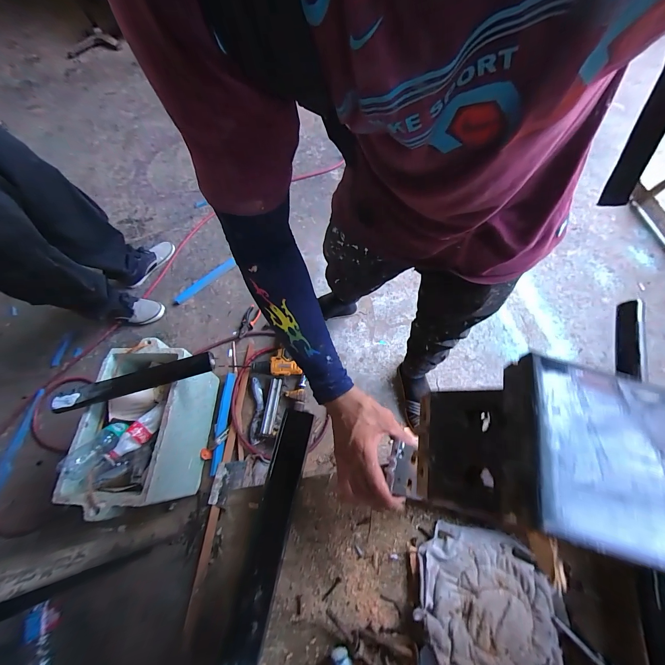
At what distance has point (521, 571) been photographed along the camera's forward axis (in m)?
0.402

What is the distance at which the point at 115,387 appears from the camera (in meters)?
0.788

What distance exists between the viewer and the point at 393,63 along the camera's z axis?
177mm

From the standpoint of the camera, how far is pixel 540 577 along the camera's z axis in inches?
15.66

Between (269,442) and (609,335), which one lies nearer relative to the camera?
(269,442)

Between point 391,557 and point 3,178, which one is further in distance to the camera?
point 3,178

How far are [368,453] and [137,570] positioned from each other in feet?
3.210

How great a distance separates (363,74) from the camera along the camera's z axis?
0.188 meters

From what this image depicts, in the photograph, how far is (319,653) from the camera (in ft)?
1.298

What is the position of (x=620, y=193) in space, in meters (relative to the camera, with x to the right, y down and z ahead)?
(0.300, -0.145, 0.310)

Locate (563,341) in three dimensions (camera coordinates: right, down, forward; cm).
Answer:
(91.0, 3.6, 117.1)

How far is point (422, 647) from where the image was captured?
38.3 cm

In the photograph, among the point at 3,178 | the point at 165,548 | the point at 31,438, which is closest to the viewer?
the point at 3,178

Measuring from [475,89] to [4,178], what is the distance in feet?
3.435

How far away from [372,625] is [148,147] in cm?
216.0

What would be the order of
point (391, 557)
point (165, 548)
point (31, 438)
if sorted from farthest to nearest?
point (31, 438), point (165, 548), point (391, 557)

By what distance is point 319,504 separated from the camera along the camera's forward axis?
463 mm

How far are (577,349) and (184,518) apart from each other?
1520 mm

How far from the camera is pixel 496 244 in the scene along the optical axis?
17.78 inches

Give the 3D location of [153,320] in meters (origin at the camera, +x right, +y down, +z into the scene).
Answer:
(-0.727, -0.048, 1.205)

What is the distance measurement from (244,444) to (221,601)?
41.5 cm

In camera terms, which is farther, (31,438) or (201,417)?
(31,438)

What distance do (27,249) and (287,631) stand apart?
0.989 m
